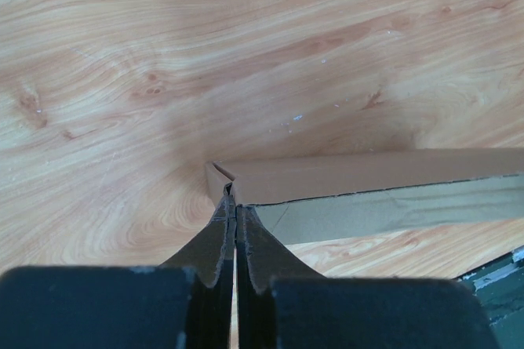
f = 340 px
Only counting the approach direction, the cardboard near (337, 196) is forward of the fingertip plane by 7 millimeters.
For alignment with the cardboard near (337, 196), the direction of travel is right.
